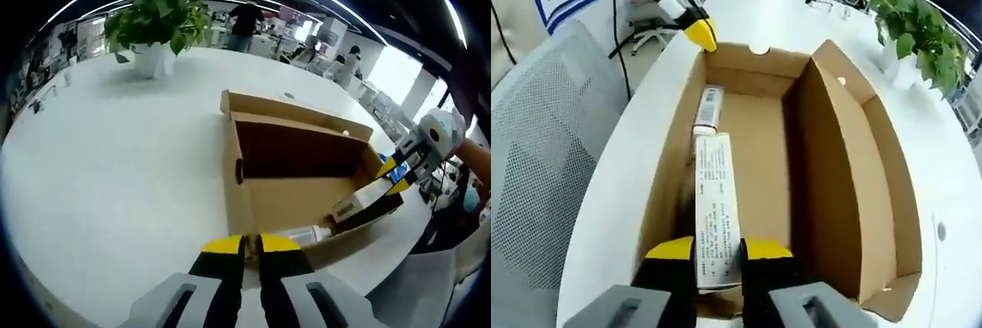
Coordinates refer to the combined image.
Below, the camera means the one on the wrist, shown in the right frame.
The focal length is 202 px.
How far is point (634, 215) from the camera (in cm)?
20.3
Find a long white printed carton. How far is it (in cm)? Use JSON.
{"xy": [716, 209], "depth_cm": 12.2}
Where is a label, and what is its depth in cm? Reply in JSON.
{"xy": [708, 108], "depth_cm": 25.4}
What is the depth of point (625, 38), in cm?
183.5
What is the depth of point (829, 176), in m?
0.17
